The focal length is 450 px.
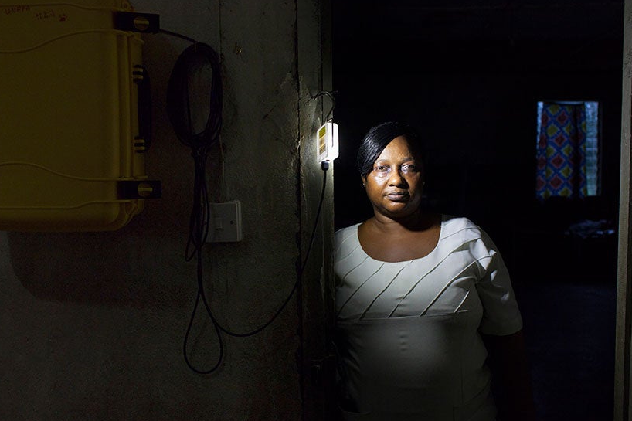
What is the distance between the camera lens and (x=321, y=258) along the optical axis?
1.46m

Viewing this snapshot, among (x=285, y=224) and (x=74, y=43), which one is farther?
(x=285, y=224)

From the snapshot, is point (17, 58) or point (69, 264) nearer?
point (17, 58)

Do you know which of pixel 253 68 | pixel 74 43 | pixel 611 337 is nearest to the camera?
pixel 74 43

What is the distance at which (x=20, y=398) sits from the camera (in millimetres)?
1503

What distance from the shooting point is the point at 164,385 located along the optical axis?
4.82 ft

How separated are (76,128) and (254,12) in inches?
24.2

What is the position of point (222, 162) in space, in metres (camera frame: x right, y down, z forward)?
(-0.29, -0.15, 1.41)

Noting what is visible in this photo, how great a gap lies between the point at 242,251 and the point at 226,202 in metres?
0.16

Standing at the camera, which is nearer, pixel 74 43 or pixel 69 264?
pixel 74 43

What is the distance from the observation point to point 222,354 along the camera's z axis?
4.76 ft

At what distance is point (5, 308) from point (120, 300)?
1.24ft

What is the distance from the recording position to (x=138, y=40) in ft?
4.12

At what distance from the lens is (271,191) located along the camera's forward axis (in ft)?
4.65

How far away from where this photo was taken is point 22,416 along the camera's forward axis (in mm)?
1505

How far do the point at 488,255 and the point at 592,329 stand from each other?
3.88 metres

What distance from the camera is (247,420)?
4.80 ft

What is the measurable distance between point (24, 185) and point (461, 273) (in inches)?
52.1

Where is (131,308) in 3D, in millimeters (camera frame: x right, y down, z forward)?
(-588, 313, 1461)

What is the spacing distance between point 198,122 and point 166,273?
0.49m

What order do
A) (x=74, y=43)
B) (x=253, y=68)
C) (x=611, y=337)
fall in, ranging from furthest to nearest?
(x=611, y=337), (x=253, y=68), (x=74, y=43)

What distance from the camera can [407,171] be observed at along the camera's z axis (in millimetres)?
1600

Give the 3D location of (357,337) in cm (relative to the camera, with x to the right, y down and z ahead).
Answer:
(14, 43, 153)
